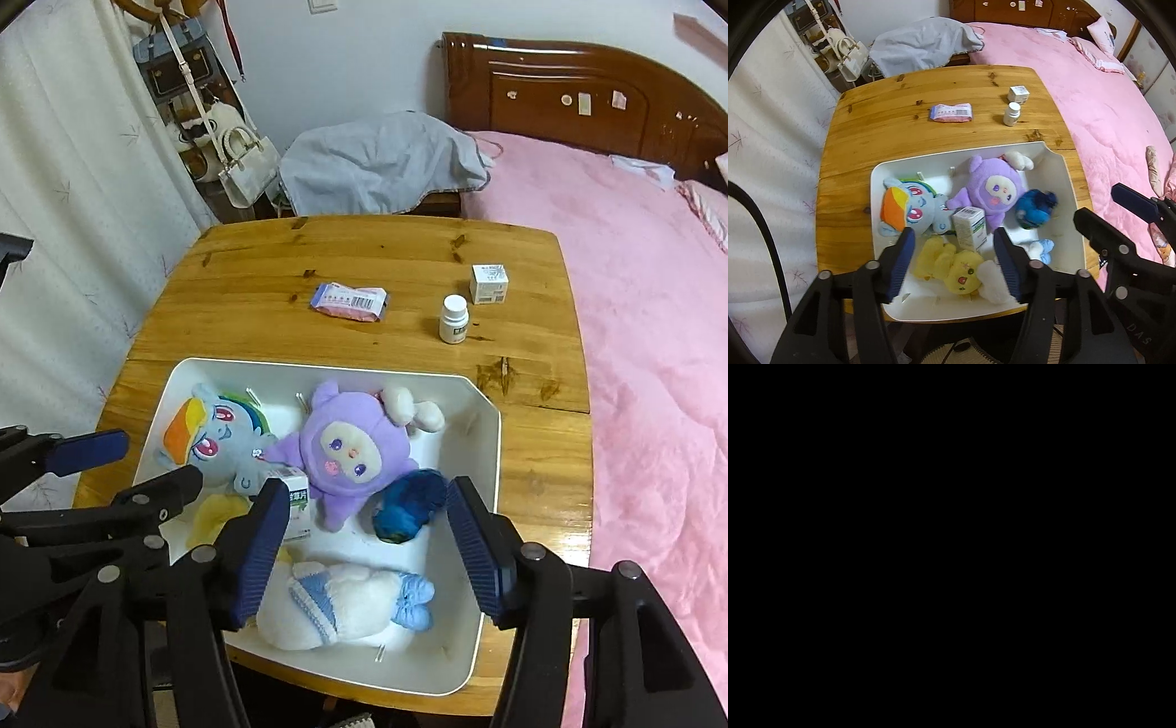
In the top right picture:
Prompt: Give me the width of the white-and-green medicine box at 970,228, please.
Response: 0.048 m

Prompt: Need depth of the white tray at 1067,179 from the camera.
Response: 0.233 m

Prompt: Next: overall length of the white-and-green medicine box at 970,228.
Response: 0.070 m

